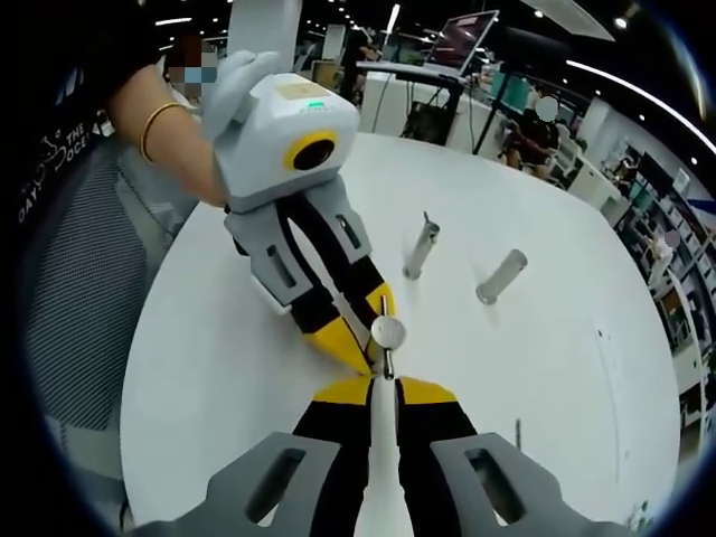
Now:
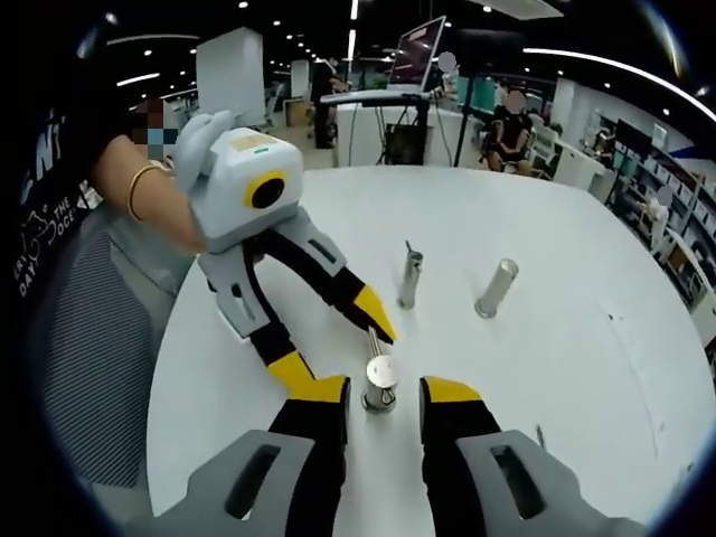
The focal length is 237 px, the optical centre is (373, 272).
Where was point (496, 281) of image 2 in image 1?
[501, 270]
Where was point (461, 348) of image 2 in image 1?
[458, 328]
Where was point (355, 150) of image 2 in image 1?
[380, 120]
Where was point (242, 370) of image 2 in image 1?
[236, 315]
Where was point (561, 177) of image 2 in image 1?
[575, 191]
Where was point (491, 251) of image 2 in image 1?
[500, 242]
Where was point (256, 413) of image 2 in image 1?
[245, 361]
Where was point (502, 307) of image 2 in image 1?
[502, 296]
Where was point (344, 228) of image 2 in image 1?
[360, 190]
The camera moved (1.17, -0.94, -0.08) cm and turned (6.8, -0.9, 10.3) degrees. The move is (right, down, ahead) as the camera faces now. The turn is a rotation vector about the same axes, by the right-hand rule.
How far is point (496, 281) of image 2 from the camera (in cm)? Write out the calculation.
In image 1: (501, 270)
Lens distortion: too large to triangulate
Depth by eye ≈ 19.6 cm
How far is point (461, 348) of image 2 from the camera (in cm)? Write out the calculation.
In image 1: (458, 328)
Lens distortion: too large to triangulate
Depth by eye ≈ 19.7 cm
